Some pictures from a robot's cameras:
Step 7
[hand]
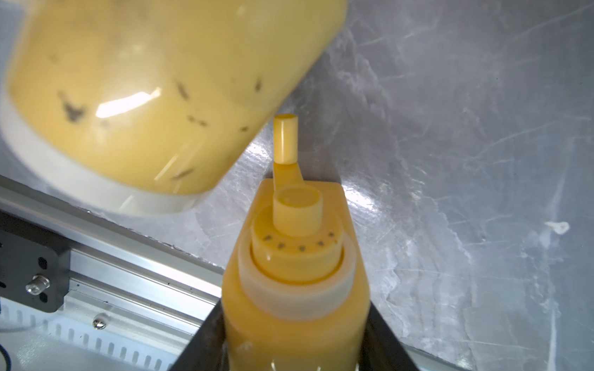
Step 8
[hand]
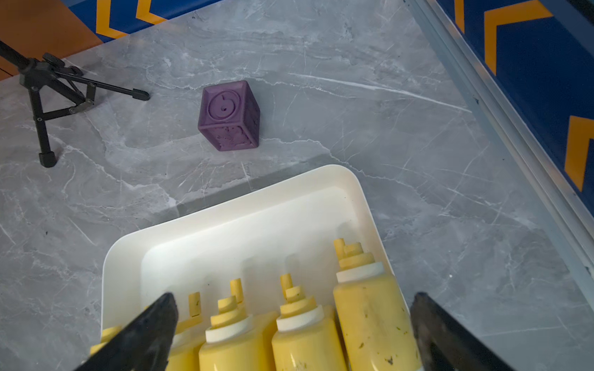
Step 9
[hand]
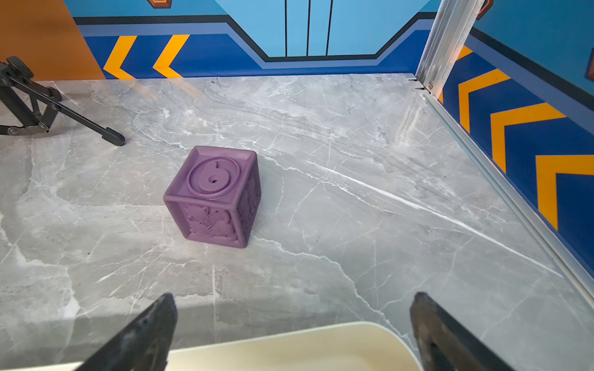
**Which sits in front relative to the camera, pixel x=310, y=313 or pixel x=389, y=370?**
pixel x=389, y=370

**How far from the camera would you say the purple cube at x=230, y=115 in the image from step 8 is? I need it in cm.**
approx. 26.0 centimeters

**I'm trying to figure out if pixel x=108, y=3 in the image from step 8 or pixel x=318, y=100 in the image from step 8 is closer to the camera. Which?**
pixel x=318, y=100 in the image from step 8

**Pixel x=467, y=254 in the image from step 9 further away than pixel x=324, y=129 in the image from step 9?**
no

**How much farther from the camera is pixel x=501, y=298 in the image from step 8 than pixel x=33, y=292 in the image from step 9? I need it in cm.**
4.1 centimeters

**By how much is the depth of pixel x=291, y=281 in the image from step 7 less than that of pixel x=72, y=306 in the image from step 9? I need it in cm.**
11.1 centimeters

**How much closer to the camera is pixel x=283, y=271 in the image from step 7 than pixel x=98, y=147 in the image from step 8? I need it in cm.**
28.4 centimeters

